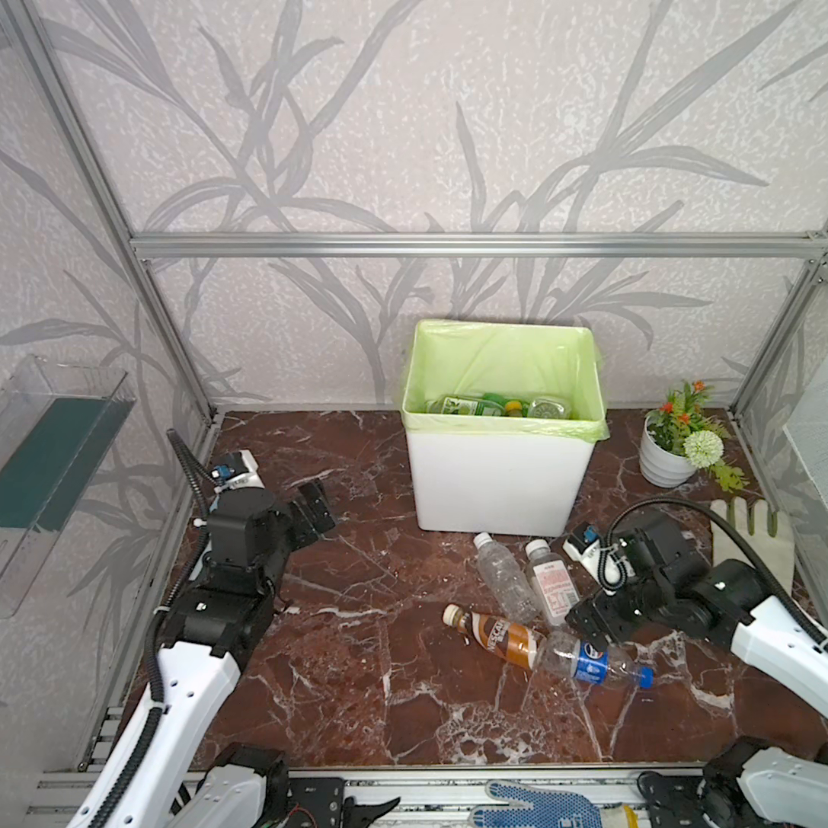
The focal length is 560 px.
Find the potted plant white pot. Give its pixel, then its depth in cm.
(681, 439), 100.5 cm
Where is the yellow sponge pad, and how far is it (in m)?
(621, 827), 0.730 m
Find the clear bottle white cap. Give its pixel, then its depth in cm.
(507, 583), 95.5 cm
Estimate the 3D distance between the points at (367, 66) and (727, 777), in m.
1.03
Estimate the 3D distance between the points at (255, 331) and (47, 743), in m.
0.76
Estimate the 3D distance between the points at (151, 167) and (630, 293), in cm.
85.1
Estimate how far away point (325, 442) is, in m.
1.19
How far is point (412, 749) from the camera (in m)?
0.80
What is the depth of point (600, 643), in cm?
72.0
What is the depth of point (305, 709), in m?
0.84
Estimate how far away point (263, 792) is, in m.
0.64
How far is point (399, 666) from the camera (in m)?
0.88
